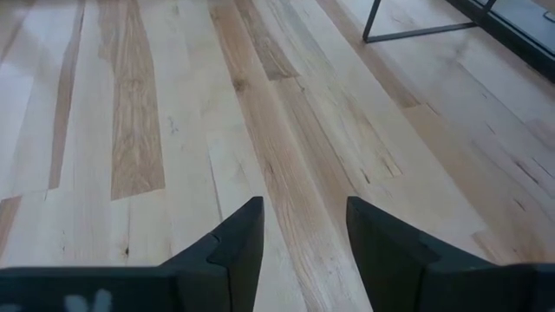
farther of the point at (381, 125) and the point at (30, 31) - The point at (30, 31).
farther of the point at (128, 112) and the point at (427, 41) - The point at (427, 41).
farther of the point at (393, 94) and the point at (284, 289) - The point at (393, 94).
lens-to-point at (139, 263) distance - 21.0 cm.
